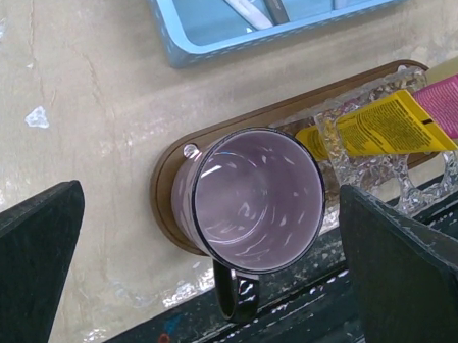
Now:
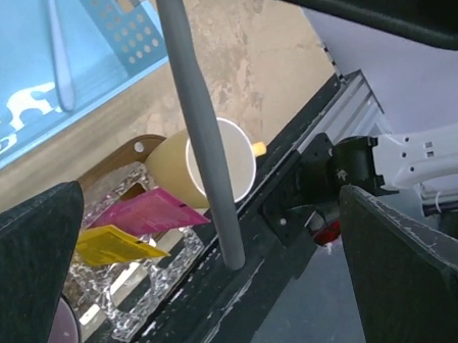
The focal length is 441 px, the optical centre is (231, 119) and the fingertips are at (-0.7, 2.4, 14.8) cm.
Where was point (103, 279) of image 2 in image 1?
[357, 172]
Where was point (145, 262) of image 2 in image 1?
[401, 172]
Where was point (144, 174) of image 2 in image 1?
[421, 80]
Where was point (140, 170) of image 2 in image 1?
[415, 75]
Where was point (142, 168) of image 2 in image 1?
[417, 73]
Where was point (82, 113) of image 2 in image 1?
[351, 9]
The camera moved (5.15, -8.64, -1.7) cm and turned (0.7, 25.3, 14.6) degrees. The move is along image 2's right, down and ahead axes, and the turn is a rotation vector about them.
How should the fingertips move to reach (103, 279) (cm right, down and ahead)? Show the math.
Match in image 1: (357, 172)
Lens distortion: small
Corrected for the turn = (357, 172) rotated by (-0.7, -25.3, -14.6) degrees = (170, 168)
Shift in y = 168 - 279 = -111 px
Pixels from centre = 168 - 119 = 49 px
Depth = (focal length * move down - pixels from centre * move ahead) / shift = (441 * (-8.64) - 49 * (-1.7)) / (-111) = (-3810.24 - (-83.3)) / (-111) = -3726.94 / (-111) = 33.6 cm
Right of the camera = (x - centre x) * depth / focal length = (103 - 231) * 33.6 / 441 = -9.8 cm
Down from the camera = (y - centre y) * depth / focal length = (279 - 119) * 33.6 / 441 = 12.2 cm
Offset = (right, down, depth) - fingertips = (-9.8, 12.2, 33.6) - (-0.7, 2.4, 14.8) = (-9.1, 9.8, 18.8) cm
If I closed now, would that point be between the fingertips? no
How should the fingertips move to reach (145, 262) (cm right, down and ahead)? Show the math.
Match in image 1: (401, 172)
Lens distortion: small
Corrected for the turn = (401, 172) rotated by (-0.7, -25.3, -14.6) degrees = (208, 156)
Shift in y = 156 - 262 = -106 px
Pixels from centre = 156 - 119 = 37 px
Depth = (focal length * move down - pixels from centre * move ahead) / shift = (441 * (-8.64) - 37 * (-1.7)) / (-106) = (-3810.24 - (-62.9)) / (-106) = -3747.34 / (-106) = 35.4 cm
Right of the camera = (x - centre x) * depth / focal length = (145 - 231) * 35.4 / 441 = -6.9 cm
Down from the camera = (y - centre y) * depth / focal length = (262 - 119) * 35.4 / 441 = 11.5 cm
Offset = (right, down, depth) - fingertips = (-6.9, 11.5, 35.4) - (-0.7, 2.4, 14.8) = (-6.2, 9.1, 20.6) cm
If I closed now, would that point be between the fingertips? no
